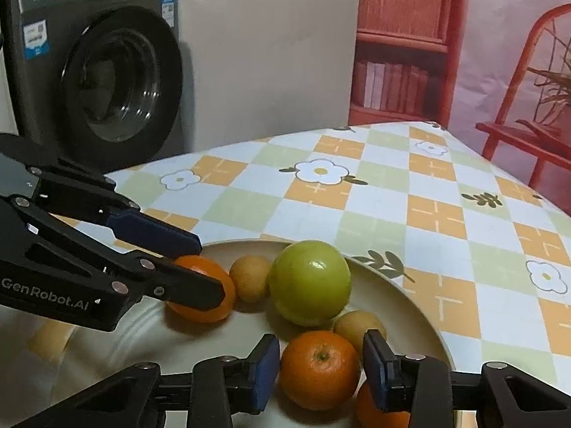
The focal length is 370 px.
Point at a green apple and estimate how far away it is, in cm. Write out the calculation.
Location: (309, 276)
Edges: (293, 244), (327, 321)
Size in pixels = sqrt((327 - 293)**2 + (321 - 244)**2) = 84 px
Actual size ~ 4.5 cm
Depth = focal length * actual size / size in pixels = 370 * 4.5 / 84 = 19.8 cm
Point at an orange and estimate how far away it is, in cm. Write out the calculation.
Location: (320, 366)
Edges: (319, 330), (319, 410)
Size in pixels = 410 - 330 = 80 px
Actual size ~ 3.7 cm
Depth = focal length * actual size / size in pixels = 370 * 3.7 / 80 = 17.1 cm
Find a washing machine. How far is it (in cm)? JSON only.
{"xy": [93, 53], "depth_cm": 73.8}
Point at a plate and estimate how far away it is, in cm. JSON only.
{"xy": [151, 332], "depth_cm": 19.8}
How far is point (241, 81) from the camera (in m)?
1.10
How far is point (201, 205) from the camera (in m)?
0.31
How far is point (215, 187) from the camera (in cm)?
34.0
